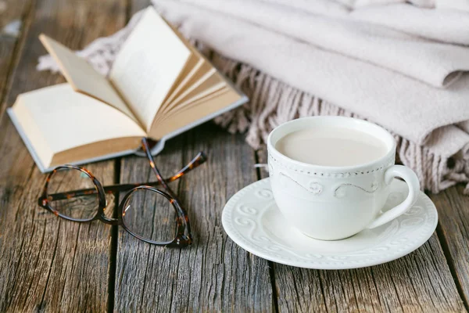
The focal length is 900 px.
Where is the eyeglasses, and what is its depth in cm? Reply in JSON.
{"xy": [132, 208], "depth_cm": 76.5}
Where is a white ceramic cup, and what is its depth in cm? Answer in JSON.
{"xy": [336, 185], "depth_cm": 64.7}
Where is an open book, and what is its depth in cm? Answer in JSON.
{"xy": [121, 98], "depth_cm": 91.4}
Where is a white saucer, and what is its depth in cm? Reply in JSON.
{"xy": [314, 253], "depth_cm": 66.4}
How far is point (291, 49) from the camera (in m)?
0.879
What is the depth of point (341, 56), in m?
0.848
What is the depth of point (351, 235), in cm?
68.8
